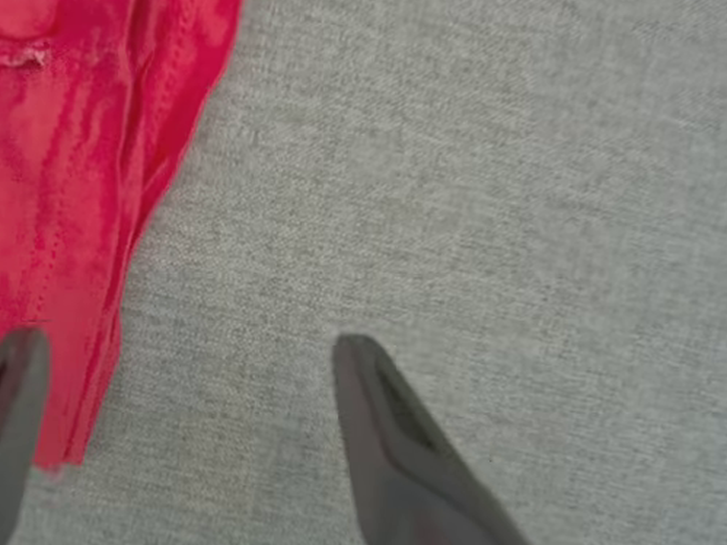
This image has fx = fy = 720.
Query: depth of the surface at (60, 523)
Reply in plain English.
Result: I'd estimate 15.3 cm.
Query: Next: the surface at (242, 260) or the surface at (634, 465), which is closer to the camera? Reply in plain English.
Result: the surface at (242, 260)
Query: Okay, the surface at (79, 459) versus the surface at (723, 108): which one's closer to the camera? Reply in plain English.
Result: The surface at (79, 459) is closest.
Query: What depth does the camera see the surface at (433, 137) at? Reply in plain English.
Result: It's about 16.7 cm away.
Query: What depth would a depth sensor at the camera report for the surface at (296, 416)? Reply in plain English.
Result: 16.3 cm from the camera.
